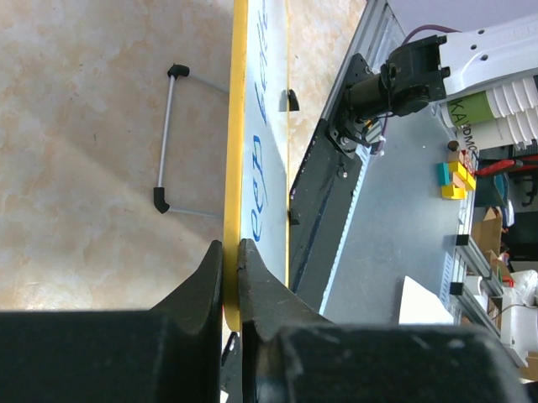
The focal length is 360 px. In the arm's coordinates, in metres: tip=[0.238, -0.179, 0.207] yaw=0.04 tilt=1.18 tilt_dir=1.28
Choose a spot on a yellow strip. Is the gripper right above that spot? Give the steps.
Yellow strip: at (238, 70)
Going straight down, the gripper lands at: (88, 260)
Error right in the image ≈ -0.005 m, ignoring height (the point only appears right of the landing spot because of the viewpoint)
Error up in the image ≈ 0.075 m
Image right, in the arm's axes = (cos(yaw), sin(yaw)) = (cos(0.04), sin(0.04)) = (0.999, 0.040)
Image up, in the arm's axes = (-sin(yaw), cos(yaw)) = (-0.040, 0.999)
Move = error right × image right + error up × image up = -0.005 × (0.999, 0.040) + 0.075 × (-0.040, 0.999) = (-0.008, 0.075) m
Goal = tip + move = (0.238, -0.179) + (-0.008, 0.075) = (0.230, -0.104) m
Distance to move = √((-0.008)² + 0.075²) = 0.075 m
Lined up (within 0.02 m)? 0.075 ≥ 0.02, so no
